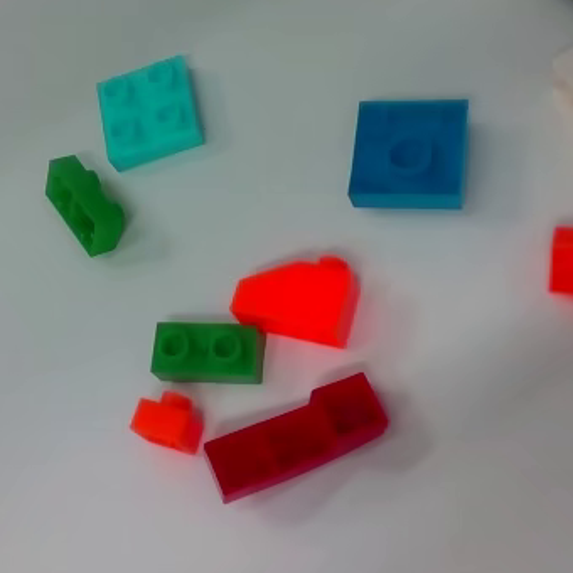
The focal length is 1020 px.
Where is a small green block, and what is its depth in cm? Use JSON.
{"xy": [192, 351], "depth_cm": 29.7}
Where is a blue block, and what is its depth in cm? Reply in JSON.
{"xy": [408, 162], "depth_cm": 29.8}
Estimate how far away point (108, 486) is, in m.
0.299
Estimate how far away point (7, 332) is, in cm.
33.2
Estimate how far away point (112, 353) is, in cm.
31.7
